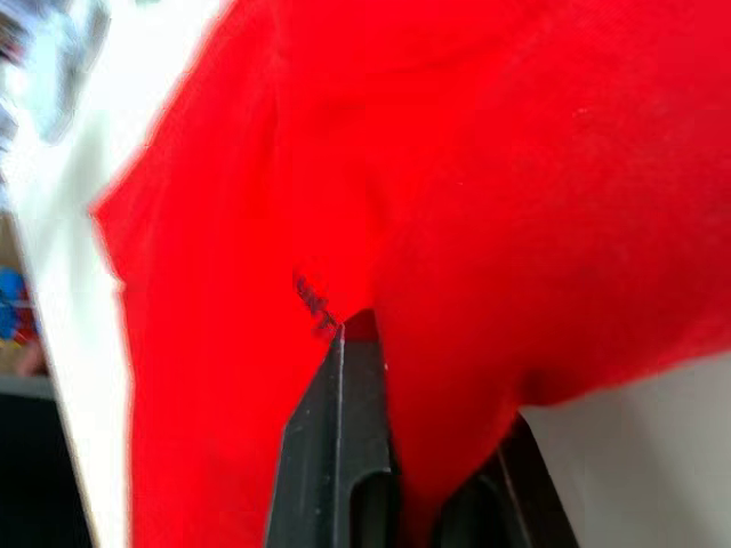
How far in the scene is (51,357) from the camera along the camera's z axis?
285 millimetres

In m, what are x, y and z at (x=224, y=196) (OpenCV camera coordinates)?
(-0.050, -0.026, 0.159)

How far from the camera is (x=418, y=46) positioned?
111 mm

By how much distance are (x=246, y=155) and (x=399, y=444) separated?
0.128 metres

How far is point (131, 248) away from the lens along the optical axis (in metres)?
0.220

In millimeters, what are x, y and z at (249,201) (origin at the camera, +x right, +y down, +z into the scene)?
(-38, -23, 148)

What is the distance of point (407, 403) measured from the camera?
0.206 feet

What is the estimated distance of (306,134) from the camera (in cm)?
12.9

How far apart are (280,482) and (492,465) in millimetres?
28

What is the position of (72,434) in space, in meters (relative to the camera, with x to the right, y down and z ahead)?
(-0.156, 0.087, 0.235)

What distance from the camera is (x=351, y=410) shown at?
2.40 inches

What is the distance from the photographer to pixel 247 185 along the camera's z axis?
0.152 meters

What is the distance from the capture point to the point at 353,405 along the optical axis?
6.2 centimetres

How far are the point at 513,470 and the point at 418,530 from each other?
1.5 centimetres

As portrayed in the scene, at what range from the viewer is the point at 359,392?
63 mm

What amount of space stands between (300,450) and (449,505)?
2.1 cm
